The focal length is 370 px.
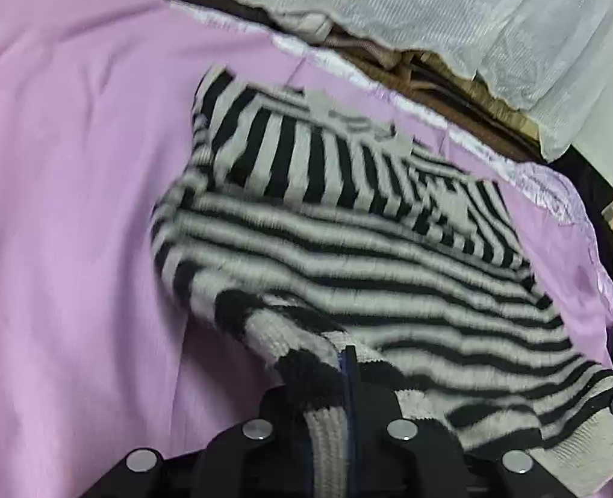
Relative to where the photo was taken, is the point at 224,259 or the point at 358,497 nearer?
the point at 358,497

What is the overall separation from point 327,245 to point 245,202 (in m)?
0.06

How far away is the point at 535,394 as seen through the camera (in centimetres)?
24.5

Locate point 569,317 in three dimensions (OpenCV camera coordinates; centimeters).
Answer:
(34.8, 8.7, 39.7)

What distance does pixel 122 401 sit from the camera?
0.13 meters

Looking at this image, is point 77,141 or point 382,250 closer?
point 77,141

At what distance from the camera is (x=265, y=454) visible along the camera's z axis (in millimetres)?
74

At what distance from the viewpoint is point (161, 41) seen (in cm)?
37.4

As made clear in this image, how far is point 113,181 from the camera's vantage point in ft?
0.69

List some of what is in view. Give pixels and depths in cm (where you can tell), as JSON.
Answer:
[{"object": "black-and-white striped sweater", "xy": [351, 245], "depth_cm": 26.8}, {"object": "pink bedsheet", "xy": [2, 233]}]

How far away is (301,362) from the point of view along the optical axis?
93mm

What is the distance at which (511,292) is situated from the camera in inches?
13.54

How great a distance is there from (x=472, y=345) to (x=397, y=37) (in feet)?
2.01

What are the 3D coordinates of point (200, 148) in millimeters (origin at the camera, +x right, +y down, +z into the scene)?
(-77, -73, 256)

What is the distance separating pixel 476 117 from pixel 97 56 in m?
0.78

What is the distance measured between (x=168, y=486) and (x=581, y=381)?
1.141 ft

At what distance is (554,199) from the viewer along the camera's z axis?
2.142 ft

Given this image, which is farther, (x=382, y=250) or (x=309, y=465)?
(x=382, y=250)
